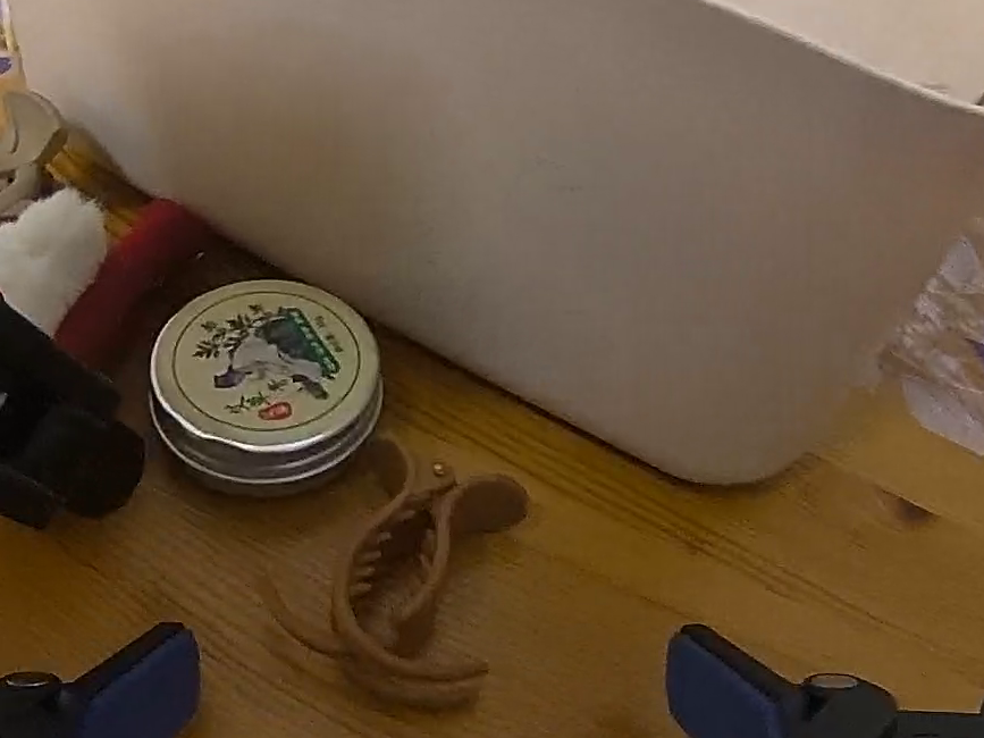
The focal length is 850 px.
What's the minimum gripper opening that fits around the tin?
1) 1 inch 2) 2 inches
2
